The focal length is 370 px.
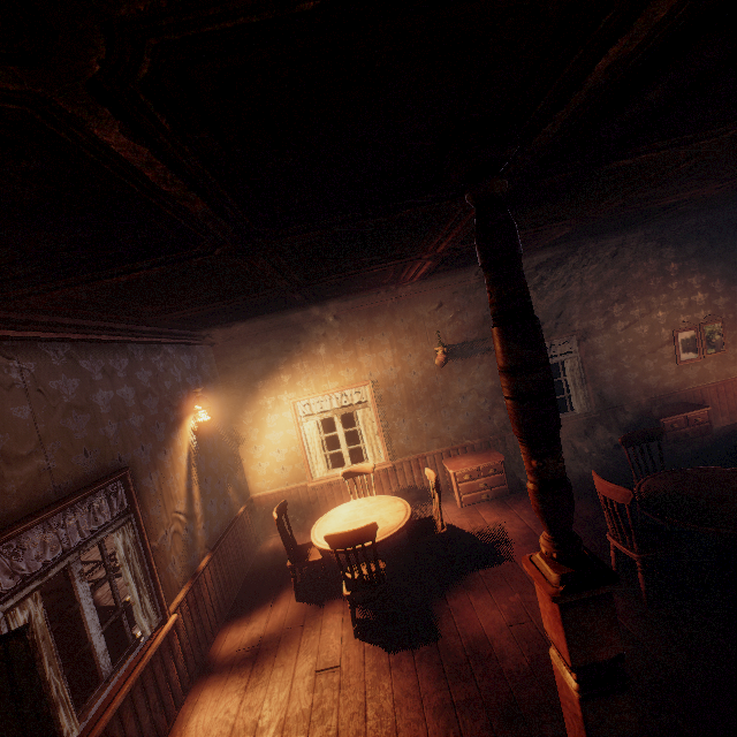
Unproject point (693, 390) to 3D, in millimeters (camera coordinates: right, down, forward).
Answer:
(6211, 429, 7035)

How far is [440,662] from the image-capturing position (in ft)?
11.5

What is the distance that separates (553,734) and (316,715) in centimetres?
195

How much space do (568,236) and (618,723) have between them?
5.37 m

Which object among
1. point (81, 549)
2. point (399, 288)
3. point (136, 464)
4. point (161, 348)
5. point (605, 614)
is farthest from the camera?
point (399, 288)

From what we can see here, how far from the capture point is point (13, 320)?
2.80m

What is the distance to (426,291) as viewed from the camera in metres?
6.72

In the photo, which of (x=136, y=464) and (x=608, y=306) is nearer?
(x=136, y=464)

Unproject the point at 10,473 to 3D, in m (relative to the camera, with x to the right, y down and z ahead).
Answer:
(-2.52, 0.74, 2.59)

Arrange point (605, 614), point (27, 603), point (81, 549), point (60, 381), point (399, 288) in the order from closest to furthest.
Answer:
point (605, 614) < point (27, 603) < point (81, 549) < point (60, 381) < point (399, 288)

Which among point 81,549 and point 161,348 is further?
point 161,348

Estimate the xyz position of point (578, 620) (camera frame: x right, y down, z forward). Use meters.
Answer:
(1.08, 1.29, 1.89)

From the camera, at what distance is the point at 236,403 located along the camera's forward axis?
22.3 ft

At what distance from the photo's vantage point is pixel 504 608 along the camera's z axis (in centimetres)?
396

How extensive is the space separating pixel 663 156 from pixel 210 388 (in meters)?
6.32

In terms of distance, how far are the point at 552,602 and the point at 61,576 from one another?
6790mm

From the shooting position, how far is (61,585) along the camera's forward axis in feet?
16.9

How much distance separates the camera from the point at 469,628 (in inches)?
149

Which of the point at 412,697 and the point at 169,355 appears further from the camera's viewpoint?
the point at 169,355

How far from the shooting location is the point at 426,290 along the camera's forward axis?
22.0 ft

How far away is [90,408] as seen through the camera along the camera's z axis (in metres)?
3.47

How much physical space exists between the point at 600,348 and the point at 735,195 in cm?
283

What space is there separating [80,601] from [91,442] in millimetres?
1282
